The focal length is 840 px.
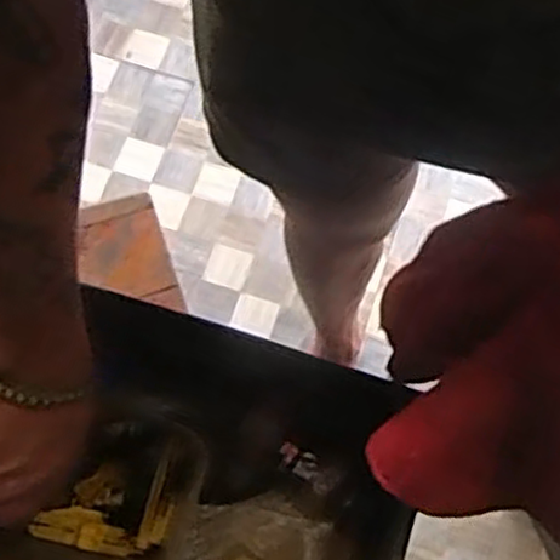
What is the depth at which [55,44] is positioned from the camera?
35.5 centimetres

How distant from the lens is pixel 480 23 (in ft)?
1.272

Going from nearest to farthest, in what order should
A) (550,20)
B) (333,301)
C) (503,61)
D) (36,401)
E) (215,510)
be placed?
(550,20)
(503,61)
(36,401)
(215,510)
(333,301)

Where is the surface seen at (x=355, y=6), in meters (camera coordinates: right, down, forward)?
(0.037, -0.133, 0.411)

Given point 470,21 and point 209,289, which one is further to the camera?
point 209,289

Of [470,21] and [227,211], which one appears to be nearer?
[470,21]

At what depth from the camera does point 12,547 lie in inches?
21.67

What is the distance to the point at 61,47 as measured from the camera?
1.177ft

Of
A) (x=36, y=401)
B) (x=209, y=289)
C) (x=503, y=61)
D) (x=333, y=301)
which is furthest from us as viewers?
(x=209, y=289)

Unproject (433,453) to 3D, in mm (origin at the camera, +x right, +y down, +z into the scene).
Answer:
(74, 84, 405)

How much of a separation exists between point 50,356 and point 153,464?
17.3 cm

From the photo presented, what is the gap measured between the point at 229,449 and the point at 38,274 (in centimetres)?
22.5

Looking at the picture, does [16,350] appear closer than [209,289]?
Yes

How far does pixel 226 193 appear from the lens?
140.2cm

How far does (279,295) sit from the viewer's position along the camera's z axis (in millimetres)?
1329

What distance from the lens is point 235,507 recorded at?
1.880 feet

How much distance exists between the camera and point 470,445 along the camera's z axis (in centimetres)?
39.4

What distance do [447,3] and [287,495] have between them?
34.0 centimetres

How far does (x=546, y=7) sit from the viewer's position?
0.363m

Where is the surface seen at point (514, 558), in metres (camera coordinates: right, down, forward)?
(0.335, 0.397, 1.197)

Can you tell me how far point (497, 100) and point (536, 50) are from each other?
0.138 ft

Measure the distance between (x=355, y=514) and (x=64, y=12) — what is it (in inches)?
14.32
